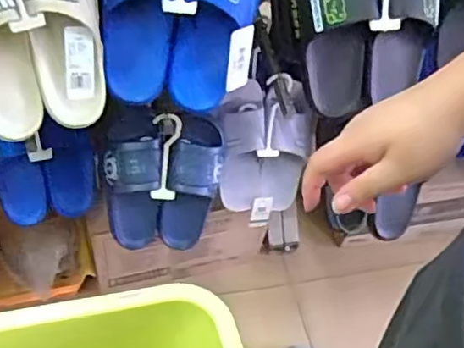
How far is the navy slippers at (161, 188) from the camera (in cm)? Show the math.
Edge pixels: (140, 108), (140, 250)
Real span: about 25.6 cm
Span in pixels = 250 - 108 = 142 px
Focal length: about 570 px
Depth = focal length * real span / span in pixels = 570 * 25.6 / 142 = 102.8 cm
